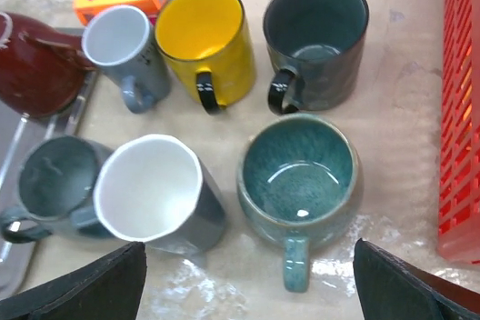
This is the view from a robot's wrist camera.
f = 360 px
Which vertical edge of the picture, right or left, is nearest to the grey-blue mug near (118, 41)?
=> Left
If I drag the grey-blue mug near (118, 41) straight toward the handle near (295, 269), which way does it move in the image, left or right?
=> Right
